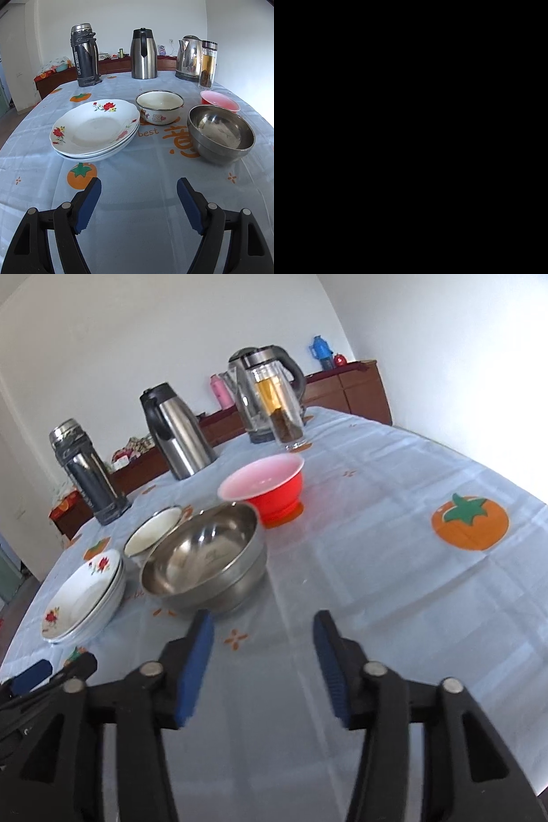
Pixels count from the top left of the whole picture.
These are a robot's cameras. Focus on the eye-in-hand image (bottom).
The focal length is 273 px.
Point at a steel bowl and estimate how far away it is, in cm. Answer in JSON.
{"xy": [204, 556], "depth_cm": 27.1}
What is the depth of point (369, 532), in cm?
25.2
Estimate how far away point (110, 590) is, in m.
0.300
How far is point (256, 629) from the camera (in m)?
0.218
